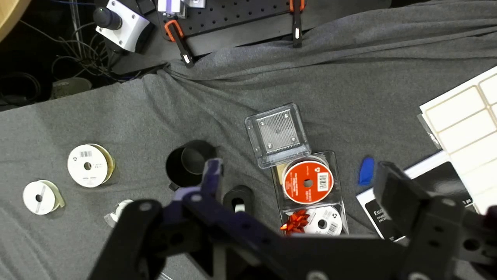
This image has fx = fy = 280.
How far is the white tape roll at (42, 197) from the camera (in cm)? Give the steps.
Real span ≈ 9.2 cm
Opposite edges: (25, 204), (58, 190)
Span in the image = sqrt((58 - 25)^2 + (204 - 190)^2) = 36 px
Depth = focal length * real span / span in the image = 280 * 9.2 / 36 = 71.6 cm
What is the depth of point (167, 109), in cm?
64.1
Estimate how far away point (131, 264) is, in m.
0.080
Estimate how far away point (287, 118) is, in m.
0.582
